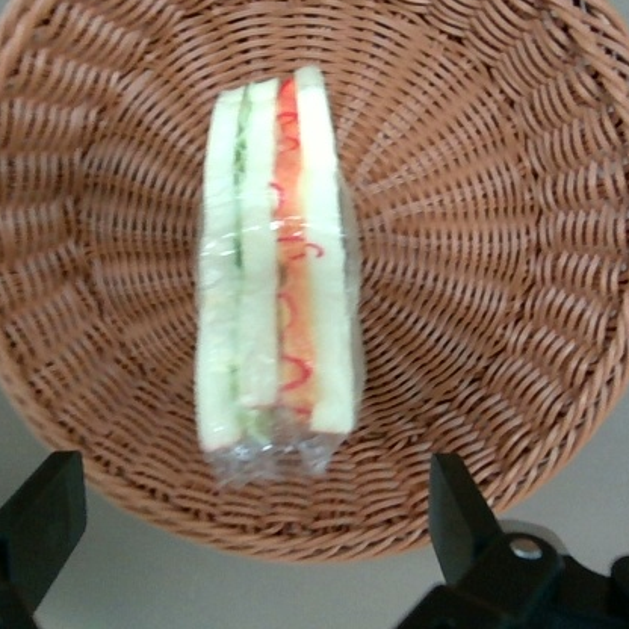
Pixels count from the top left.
- Where would the basket seen at 543,206 land, bottom or top, once the image is given a quarter-turn clockwise?
- bottom
- If the basket seen at 543,206 gets towed away from the middle of the image, which side goes first, right or left?
- right
